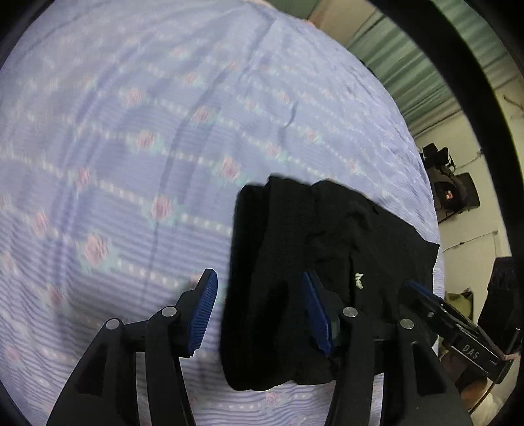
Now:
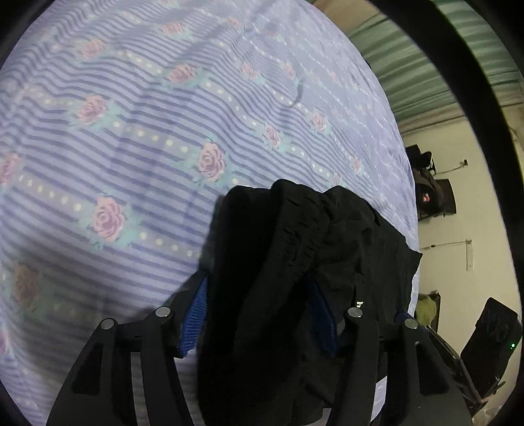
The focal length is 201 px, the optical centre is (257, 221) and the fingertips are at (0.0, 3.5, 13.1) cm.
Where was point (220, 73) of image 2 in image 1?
[229, 109]
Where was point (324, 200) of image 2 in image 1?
[313, 192]
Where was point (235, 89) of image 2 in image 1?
[241, 120]
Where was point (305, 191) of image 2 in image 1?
[292, 184]
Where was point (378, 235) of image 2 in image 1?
[378, 224]
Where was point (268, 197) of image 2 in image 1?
[265, 190]
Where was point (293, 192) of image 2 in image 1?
[281, 185]
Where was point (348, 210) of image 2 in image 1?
[339, 201]
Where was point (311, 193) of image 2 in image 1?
[299, 186]
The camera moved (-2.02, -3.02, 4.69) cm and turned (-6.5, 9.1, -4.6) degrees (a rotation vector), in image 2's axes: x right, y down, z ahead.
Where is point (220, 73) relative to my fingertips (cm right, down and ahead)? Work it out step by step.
Same point in image 1: (229, 109)
Lens distortion: too large to triangulate
Estimated depth ≈ 11.1 cm
Right of the camera ≈ -2.7 cm
Down from the camera ≈ -10.4 cm
Offset = (right, down, depth) − fingertips = (-2.7, -10.4, 11.1) − (0.0, 3.5, 13.1) = (-2.7, -13.9, -2.0) cm
Would closing now pinch that exact spot? no
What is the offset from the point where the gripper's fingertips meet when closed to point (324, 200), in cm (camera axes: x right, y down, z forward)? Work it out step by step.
Same point in image 1: (313, 192)
Lens distortion: small
Corrected for the turn = (313, 192) rotated by (6.5, -9.1, 4.6) degrees = (284, 173)
Parallax in x = 284 − 324 = -40 px
Pixels from centre = 284 − 257 = 27 px
Depth = (focal length × move right − pixels from centre × move ahead) / parallax = (201 × (-2.02) − 27 × 4.69) / (-40) = (-406.02 − 126.63) / (-40) = -532.65 / (-40) = 13.3 cm
Right of the camera ≈ 4.6 cm
Down from the camera ≈ -1.4 cm
Offset = (right, down, depth) − fingertips = (4.6, -1.4, 13.3) − (0.0, 3.5, 13.1) = (4.6, -4.9, 0.2) cm
Would closing now pinch that exact spot? no
